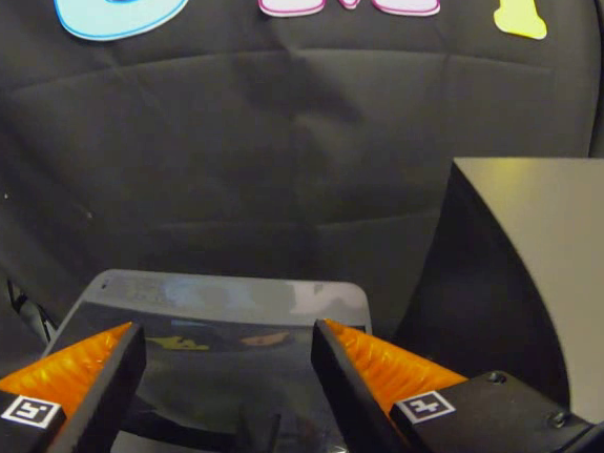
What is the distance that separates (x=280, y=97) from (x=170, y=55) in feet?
0.695

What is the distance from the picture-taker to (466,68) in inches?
21.75

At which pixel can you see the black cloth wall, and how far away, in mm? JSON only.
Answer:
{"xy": [223, 143], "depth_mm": 597}

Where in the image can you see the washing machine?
(223, 303)

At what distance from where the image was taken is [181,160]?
1.990 feet

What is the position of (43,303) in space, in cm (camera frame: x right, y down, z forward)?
(-74.1, 29.3, 78.8)

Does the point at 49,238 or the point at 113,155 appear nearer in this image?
the point at 113,155

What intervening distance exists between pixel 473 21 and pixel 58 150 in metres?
0.895

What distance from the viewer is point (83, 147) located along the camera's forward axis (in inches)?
22.07

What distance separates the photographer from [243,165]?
2.060 ft

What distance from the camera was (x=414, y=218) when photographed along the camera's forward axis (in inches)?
29.40

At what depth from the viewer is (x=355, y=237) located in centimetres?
75.9

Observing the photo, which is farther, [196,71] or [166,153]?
[166,153]

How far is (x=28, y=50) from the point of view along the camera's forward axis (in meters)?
0.414

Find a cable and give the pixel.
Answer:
[18, 302]

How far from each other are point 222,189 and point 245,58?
0.952ft

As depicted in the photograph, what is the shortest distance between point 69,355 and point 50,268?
871 mm

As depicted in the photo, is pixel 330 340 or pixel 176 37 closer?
pixel 330 340

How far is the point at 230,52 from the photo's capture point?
49.6 cm

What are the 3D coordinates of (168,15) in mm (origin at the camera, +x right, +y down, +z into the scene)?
(-206, -403, 437)
